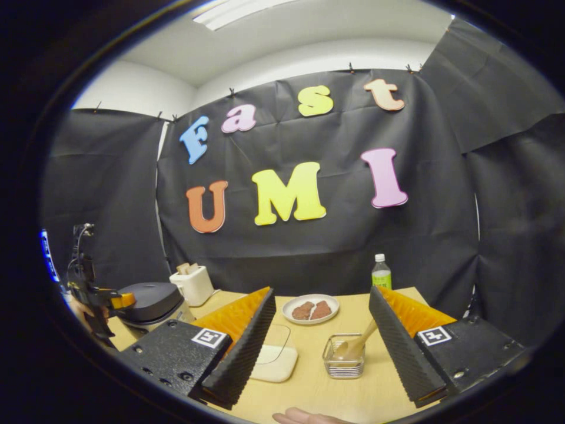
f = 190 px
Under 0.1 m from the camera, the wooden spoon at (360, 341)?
no
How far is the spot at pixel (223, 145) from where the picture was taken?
1.039 m
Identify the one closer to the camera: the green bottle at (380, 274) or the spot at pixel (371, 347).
the spot at pixel (371, 347)
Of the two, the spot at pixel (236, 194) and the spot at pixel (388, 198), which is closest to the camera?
the spot at pixel (388, 198)
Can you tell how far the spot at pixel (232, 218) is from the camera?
0.963 m
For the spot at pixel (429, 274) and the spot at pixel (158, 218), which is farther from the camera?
the spot at pixel (158, 218)
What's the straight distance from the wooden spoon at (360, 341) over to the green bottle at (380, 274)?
0.287 m
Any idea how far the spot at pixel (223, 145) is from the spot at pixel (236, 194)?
0.375 m
